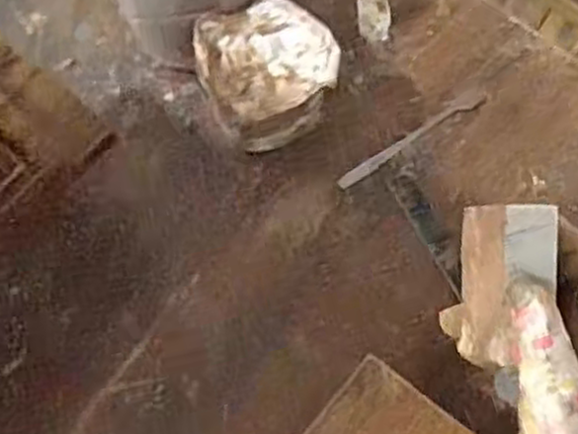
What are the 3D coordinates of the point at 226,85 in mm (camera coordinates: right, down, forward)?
(-35, -75, 456)

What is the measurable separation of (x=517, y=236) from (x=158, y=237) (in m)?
0.227

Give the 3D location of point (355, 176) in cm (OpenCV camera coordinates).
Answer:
(4.2, -2.5, 48.7)

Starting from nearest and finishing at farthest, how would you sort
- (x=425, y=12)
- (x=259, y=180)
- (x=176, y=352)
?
(x=176, y=352)
(x=259, y=180)
(x=425, y=12)

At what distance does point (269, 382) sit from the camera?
0.430 meters

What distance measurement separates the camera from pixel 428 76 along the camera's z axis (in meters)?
0.518

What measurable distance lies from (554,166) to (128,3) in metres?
0.281

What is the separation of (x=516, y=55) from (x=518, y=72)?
0.51 inches

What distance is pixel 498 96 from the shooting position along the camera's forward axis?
51.4 centimetres

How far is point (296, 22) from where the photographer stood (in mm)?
472

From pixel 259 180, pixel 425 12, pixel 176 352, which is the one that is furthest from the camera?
pixel 425 12

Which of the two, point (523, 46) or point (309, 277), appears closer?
point (309, 277)

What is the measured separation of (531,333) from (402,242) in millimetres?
174

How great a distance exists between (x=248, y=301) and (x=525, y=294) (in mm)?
186

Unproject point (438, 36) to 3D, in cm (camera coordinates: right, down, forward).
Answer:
(10.1, -12.1, 53.1)

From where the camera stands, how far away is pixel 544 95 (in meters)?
0.514

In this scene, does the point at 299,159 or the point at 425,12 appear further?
the point at 425,12

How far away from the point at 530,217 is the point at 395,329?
14.9cm

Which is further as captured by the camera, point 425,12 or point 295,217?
point 425,12

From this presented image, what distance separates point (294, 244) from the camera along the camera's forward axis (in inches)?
18.43

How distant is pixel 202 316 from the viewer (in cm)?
44.8

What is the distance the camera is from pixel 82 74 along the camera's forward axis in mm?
514

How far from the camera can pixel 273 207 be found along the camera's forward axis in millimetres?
478
